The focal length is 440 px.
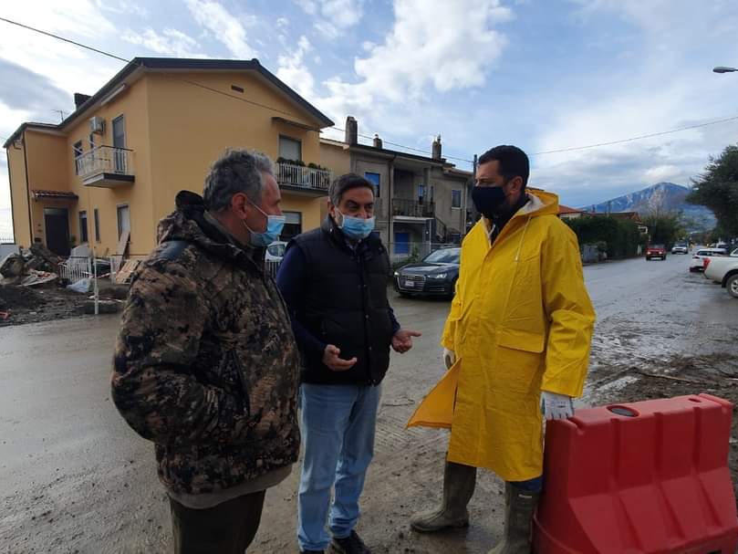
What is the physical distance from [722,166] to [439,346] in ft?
82.5

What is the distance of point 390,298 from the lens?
12033 mm

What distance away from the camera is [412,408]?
4.24m

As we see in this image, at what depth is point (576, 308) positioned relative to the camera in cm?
201

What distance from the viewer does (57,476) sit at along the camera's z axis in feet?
9.54

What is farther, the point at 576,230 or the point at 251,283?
the point at 576,230

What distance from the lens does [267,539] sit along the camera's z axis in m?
2.34

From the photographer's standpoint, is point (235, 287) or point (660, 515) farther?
point (660, 515)

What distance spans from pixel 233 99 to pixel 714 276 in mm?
16564

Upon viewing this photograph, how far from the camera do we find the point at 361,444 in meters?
2.32

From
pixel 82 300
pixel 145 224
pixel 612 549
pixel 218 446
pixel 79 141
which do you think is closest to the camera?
pixel 218 446

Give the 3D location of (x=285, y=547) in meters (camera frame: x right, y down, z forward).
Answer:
(-0.43, 1.40, 2.28)

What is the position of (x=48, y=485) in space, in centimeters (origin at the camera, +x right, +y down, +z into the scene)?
(-211, 137, 281)

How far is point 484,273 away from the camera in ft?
7.38

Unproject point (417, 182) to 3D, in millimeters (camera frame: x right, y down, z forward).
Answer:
(2909, -5785, 27194)

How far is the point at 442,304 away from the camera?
36.6 ft

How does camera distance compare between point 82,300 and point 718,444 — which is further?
point 82,300

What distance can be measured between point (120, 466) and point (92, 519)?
604mm

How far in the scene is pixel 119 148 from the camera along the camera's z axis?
48.1 feet

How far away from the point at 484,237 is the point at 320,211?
57.3 feet

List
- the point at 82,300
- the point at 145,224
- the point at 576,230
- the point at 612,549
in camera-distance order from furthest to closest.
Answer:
1. the point at 576,230
2. the point at 145,224
3. the point at 82,300
4. the point at 612,549

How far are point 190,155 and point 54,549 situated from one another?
47.6 ft

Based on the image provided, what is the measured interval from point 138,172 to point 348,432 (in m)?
15.2
